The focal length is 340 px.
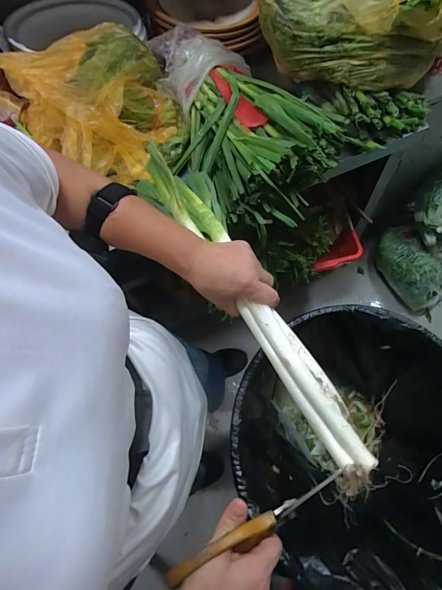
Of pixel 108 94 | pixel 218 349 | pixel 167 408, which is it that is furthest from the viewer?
pixel 218 349

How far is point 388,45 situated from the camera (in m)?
0.619

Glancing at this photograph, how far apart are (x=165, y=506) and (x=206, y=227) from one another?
342 millimetres

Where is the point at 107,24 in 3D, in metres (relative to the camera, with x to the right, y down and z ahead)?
(-0.234, -0.572, 0.696)

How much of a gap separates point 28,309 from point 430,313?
5.225 ft

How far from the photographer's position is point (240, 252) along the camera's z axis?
42.9 cm

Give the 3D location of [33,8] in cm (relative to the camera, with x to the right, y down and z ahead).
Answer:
(-49.9, -77.9, 91.9)

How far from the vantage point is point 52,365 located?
0.690ft

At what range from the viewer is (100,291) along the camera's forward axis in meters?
0.243

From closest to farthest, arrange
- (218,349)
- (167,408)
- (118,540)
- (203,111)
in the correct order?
(118,540) → (167,408) → (203,111) → (218,349)

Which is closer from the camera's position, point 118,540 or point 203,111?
point 118,540

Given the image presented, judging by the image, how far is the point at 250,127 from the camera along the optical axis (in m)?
0.626

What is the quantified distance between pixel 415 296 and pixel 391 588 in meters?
1.063

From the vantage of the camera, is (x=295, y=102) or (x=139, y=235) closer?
(x=139, y=235)

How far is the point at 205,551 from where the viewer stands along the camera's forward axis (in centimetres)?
33.7

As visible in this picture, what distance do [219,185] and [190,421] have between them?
45.6cm

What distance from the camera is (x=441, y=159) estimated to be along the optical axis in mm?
1275

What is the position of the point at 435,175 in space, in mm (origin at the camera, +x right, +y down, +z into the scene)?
(963, -537, 1357)

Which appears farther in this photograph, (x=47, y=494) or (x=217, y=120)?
(x=217, y=120)

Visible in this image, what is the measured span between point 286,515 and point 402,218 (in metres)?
1.570

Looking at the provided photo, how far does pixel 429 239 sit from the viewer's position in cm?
132.7

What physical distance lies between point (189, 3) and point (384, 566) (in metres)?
1.384

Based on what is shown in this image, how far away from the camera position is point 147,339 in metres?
0.416
